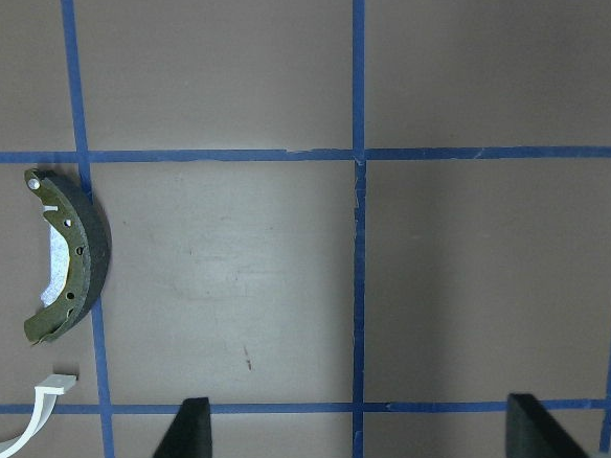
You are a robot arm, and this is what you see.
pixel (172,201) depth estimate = 17 inches
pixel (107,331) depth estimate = 18 inches
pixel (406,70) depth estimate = 16 inches
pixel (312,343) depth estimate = 18 inches
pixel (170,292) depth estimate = 18 inches
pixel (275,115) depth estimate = 16 inches
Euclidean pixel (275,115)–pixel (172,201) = 5 inches
